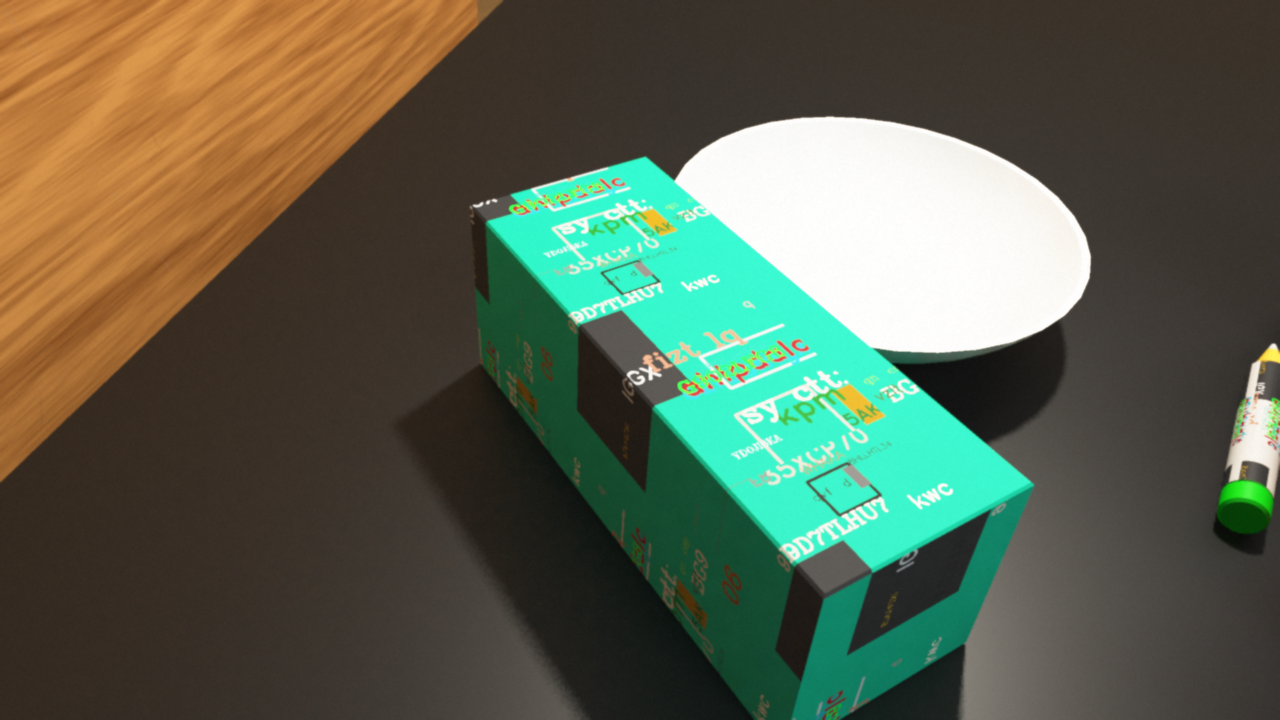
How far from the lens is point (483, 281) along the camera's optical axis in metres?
0.374

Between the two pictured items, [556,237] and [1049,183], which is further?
[1049,183]

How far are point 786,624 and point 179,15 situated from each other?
1.707 feet

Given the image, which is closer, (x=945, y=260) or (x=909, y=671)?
(x=909, y=671)

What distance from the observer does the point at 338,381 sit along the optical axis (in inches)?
15.58

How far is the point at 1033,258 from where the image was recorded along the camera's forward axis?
44.6 centimetres

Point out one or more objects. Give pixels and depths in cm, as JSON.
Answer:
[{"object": "marker", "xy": [1254, 450], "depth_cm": 37.0}, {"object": "box", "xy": [739, 441], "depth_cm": 28.1}]

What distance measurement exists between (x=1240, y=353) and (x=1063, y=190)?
12.8 cm

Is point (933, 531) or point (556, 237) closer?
point (933, 531)

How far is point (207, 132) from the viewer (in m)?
0.648

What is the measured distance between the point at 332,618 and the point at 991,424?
244 mm

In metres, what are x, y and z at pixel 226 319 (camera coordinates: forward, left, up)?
(0.420, 0.164, 0.016)

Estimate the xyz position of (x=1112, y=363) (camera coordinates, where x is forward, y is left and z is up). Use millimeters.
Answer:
(427, -191, -1)

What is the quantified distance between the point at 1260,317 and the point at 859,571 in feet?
1.004

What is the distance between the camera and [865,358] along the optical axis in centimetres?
30.9

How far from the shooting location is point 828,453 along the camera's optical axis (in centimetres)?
27.9

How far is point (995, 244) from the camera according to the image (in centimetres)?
46.4

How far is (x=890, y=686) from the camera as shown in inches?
12.08
